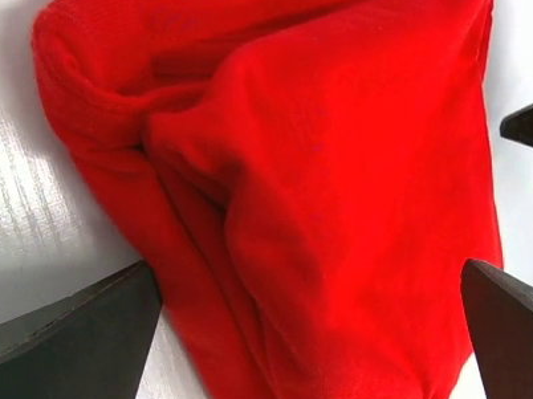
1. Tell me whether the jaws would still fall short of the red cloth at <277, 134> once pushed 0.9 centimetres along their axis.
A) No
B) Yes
B
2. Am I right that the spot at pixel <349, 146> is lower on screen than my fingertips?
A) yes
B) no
B
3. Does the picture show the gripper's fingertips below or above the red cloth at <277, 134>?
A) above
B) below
B
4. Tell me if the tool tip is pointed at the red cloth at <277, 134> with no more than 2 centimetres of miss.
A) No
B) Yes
A
